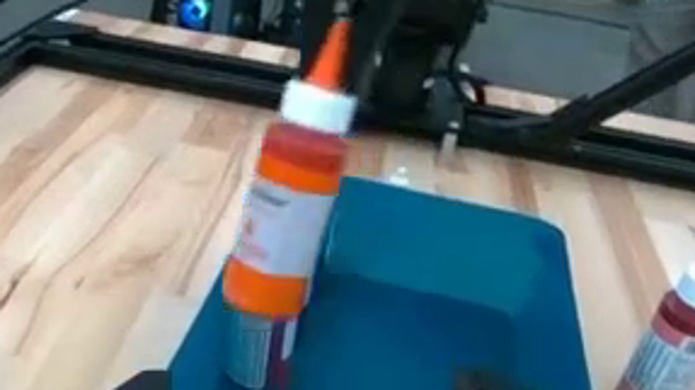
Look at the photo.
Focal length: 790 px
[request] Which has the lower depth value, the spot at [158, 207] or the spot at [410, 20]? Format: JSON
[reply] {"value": "spot at [158, 207]"}
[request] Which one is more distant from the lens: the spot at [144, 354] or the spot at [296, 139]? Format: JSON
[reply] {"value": "spot at [144, 354]"}
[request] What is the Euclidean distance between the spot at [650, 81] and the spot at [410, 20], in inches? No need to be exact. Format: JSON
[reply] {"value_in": 8}
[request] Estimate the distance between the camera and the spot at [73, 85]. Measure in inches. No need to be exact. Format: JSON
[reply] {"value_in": 29}
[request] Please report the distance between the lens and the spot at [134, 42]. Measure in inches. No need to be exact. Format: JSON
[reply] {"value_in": 32}
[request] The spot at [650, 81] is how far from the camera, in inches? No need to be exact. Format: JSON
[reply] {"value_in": 29}
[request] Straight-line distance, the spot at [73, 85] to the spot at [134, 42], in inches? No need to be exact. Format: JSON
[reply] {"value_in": 4}
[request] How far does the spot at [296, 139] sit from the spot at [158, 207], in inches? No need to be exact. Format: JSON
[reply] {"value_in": 11}
